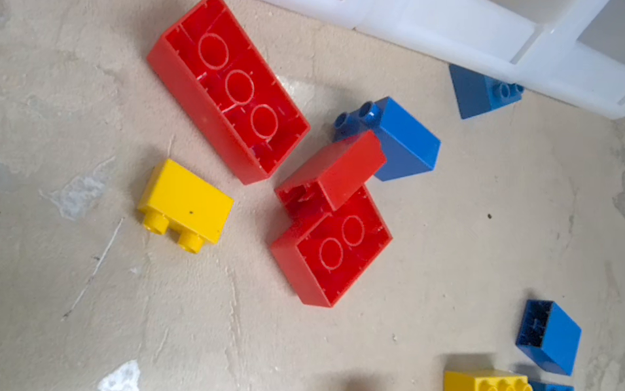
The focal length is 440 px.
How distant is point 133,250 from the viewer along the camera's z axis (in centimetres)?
16.3

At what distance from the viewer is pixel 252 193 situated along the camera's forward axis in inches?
7.87

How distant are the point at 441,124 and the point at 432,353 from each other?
0.125 metres

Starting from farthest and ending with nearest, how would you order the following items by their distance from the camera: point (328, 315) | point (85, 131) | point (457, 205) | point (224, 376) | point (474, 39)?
point (457, 205) → point (474, 39) → point (328, 315) → point (224, 376) → point (85, 131)

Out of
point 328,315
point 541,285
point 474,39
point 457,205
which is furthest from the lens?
point 541,285

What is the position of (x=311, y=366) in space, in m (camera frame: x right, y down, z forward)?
(-0.002, 0.076, 0.207)

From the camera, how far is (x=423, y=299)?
258mm

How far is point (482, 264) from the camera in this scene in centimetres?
29.3

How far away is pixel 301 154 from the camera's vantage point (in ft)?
0.721

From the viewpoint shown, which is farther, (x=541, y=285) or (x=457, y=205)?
(x=541, y=285)

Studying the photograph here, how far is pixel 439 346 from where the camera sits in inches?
10.31

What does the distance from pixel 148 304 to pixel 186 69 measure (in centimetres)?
8.5

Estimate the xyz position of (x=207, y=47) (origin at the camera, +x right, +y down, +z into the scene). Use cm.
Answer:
(-4.3, -5.4, 17.5)

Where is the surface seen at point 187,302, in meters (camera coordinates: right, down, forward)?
(-0.052, 0.041, 0.173)

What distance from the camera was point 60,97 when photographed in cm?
15.4

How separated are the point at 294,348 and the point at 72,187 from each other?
0.118m

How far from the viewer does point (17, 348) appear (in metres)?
0.133

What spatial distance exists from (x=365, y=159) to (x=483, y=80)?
11.9 cm

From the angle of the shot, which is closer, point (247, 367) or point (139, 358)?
point (139, 358)

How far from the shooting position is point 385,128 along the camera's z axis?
21.0 centimetres

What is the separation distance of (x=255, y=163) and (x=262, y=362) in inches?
3.26

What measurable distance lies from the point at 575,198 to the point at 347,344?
0.769 ft

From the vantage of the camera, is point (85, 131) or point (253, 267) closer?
point (85, 131)
